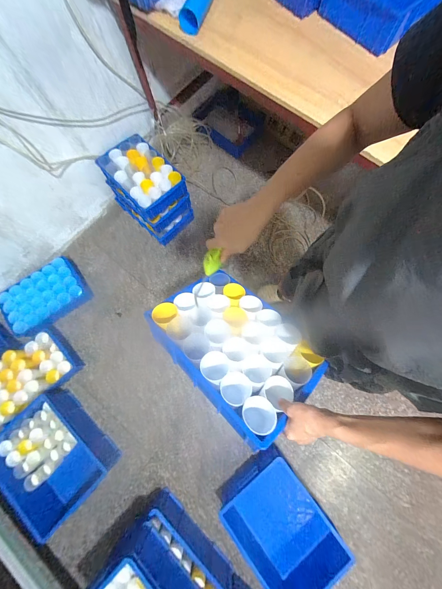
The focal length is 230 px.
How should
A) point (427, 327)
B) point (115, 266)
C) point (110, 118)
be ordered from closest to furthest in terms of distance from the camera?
point (427, 327) < point (110, 118) < point (115, 266)

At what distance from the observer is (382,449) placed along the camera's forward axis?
1.065 ft

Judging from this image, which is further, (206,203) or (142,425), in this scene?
(206,203)

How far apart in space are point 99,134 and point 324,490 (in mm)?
2017

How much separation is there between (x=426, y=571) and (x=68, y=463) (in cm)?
171.9

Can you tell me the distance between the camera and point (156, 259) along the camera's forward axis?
1.369 m

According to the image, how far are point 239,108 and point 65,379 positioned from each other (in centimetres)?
176.4

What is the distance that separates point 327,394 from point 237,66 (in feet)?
4.613

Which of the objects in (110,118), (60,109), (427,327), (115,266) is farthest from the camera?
(115,266)

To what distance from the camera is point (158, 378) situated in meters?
1.260

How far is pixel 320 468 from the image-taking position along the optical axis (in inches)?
43.75

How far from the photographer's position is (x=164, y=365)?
126.7 centimetres

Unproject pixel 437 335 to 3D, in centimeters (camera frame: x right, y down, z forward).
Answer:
(17.6, 3.2, 17.9)

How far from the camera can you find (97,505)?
1.189 m

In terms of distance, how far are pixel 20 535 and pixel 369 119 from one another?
2.041 meters

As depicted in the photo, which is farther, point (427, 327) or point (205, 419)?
point (205, 419)

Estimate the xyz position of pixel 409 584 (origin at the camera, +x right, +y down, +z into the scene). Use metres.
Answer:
(0.843, 1.283, 1.026)

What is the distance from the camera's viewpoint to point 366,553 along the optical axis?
3.403 ft

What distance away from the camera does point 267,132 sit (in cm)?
140.2

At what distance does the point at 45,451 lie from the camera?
3.880 feet

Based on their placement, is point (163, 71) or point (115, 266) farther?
point (115, 266)

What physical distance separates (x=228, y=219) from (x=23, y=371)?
1.349 meters

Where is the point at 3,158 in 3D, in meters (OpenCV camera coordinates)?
(-0.879, -0.558, 0.958)
